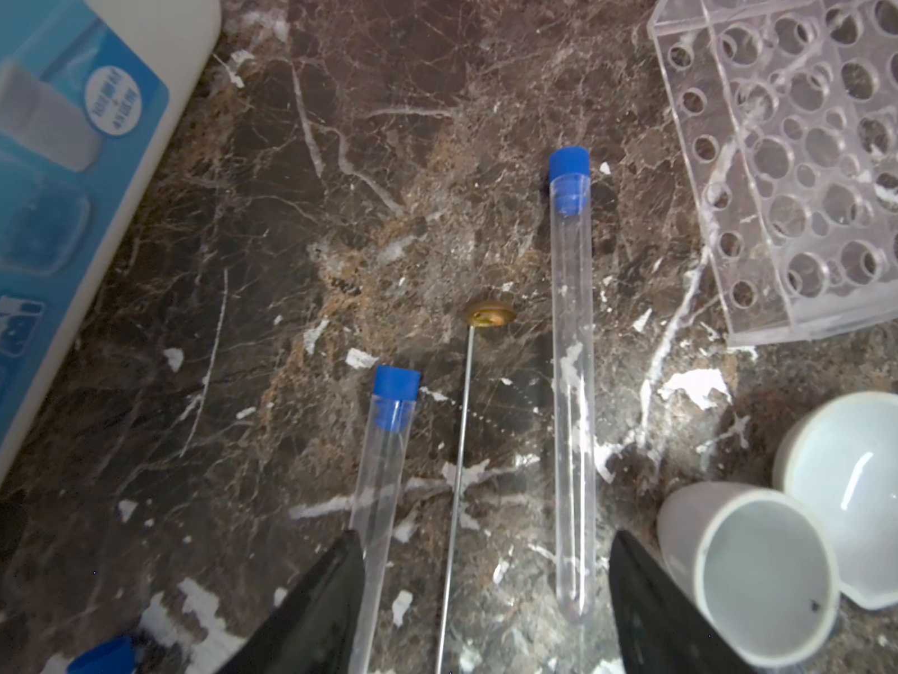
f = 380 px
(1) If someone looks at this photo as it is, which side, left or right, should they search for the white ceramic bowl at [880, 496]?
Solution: right
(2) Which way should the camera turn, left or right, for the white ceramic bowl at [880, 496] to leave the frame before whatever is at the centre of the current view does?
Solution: left
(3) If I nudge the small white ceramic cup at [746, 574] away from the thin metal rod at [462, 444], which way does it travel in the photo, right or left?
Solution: right
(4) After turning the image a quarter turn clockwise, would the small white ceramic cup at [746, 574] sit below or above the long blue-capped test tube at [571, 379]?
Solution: below
